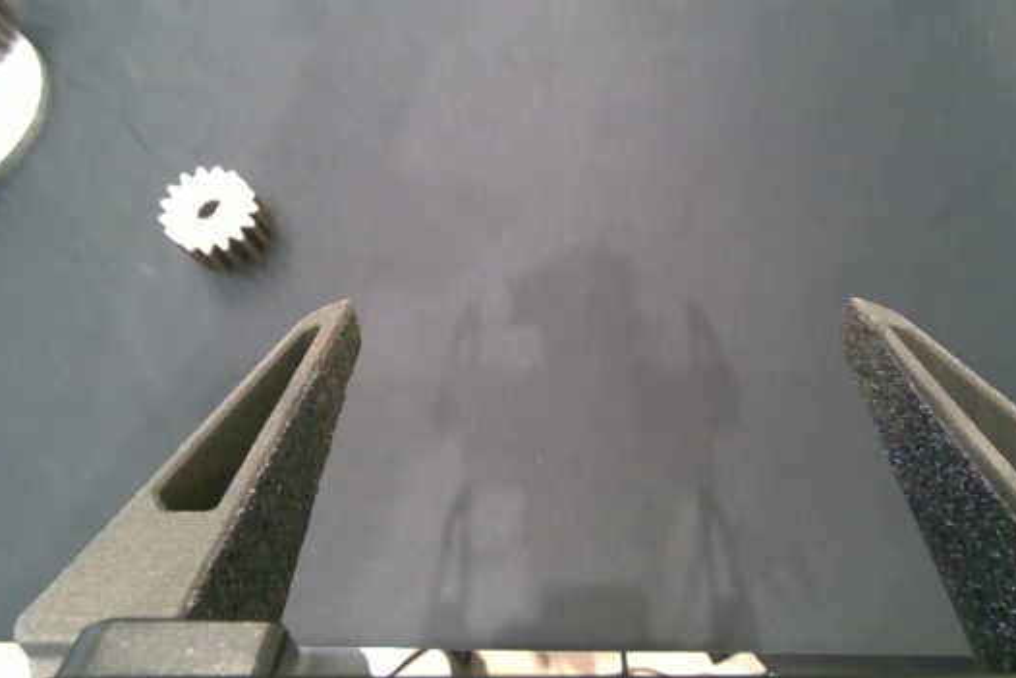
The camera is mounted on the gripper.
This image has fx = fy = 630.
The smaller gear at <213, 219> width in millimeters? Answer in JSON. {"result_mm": 48}
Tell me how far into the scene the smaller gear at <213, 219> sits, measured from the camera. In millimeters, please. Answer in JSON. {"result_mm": 284}
